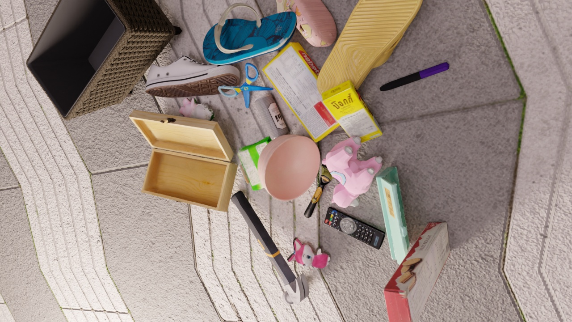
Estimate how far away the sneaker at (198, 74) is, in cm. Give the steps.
Opposite edges: (146, 76), (240, 76)
Actual size across the view ≈ 22.2 cm
Size in pixels = 240 - 146 = 94 px
Focal length ≈ 410 px
Depth = focal length * actual size / size in pixels = 410 * 22.2 / 94 = 96.8 cm
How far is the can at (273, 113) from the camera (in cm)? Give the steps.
Opposite edges: (261, 96), (279, 136)
Actual size across the view ≈ 9.9 cm
Size in pixels = sqrt((279 - 261)^2 + (136 - 96)^2) = 44 px
Depth = focal length * actual size / size in pixels = 410 * 9.9 / 44 = 92.2 cm
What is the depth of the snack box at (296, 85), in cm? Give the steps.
Opposite edges: (277, 53), (335, 129)
Actual size across the view ≈ 20.4 cm
Size in pixels = sqrt((335 - 277)^2 + (129 - 53)^2) = 96 px
Depth = focal length * actual size / size in pixels = 410 * 20.4 / 96 = 87.1 cm
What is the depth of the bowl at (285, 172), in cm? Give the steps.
Opposite edges: (288, 134), (288, 200)
Actual size across the view ≈ 14.6 cm
Size in pixels = 200 - 134 = 66 px
Depth = focal length * actual size / size in pixels = 410 * 14.6 / 66 = 90.7 cm
